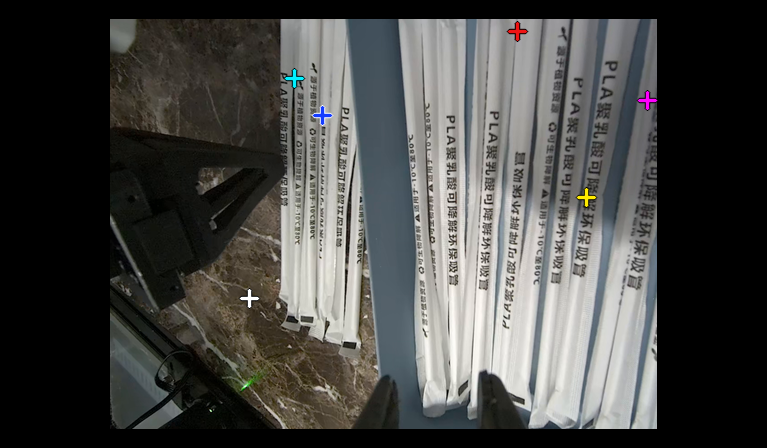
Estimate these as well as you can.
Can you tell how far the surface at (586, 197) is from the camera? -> It's 12.7 cm away.
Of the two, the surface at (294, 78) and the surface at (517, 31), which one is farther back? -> the surface at (294, 78)
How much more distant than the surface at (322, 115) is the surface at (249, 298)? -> By about 10.3 cm.
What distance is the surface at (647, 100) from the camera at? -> Approximately 10.8 cm.
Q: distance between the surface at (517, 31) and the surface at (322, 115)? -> Around 13.4 cm.
